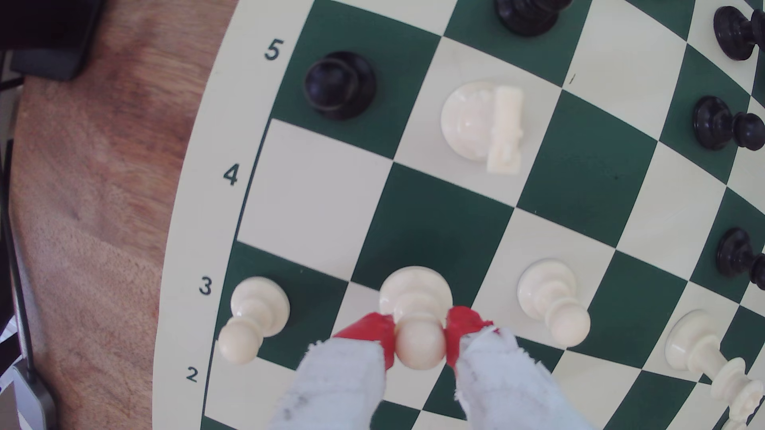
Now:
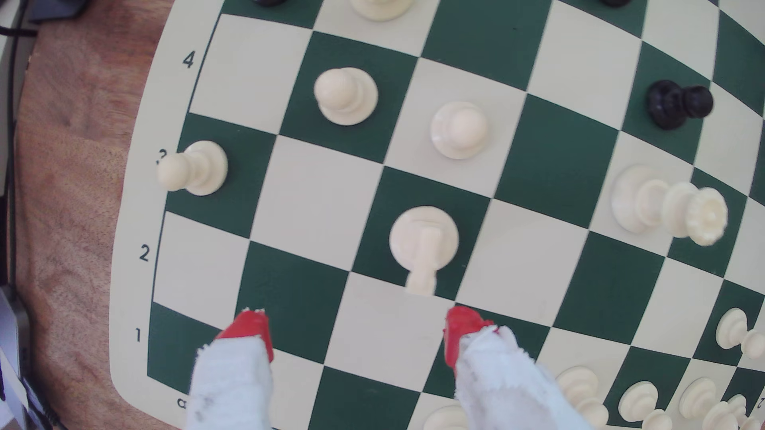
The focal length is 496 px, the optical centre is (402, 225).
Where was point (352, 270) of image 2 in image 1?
[423, 410]
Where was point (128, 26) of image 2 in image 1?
[143, 108]
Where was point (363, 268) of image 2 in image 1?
[435, 408]
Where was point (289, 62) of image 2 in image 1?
[368, 198]
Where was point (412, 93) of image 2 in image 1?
[509, 248]
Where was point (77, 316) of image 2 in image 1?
[111, 408]
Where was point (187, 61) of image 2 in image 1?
[229, 176]
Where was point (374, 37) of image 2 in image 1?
[474, 178]
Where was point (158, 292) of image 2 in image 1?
[209, 409]
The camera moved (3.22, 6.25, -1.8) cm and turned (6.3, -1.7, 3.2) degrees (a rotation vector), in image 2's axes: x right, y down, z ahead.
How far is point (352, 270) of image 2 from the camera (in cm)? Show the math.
Match in image 1: (423, 410)
Lens distortion: too large to triangulate
Estimated depth ≈ 16.4 cm
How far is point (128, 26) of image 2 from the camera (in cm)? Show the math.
Match in image 1: (143, 108)
Lens distortion: too large to triangulate
Estimated depth ≈ 15.0 cm
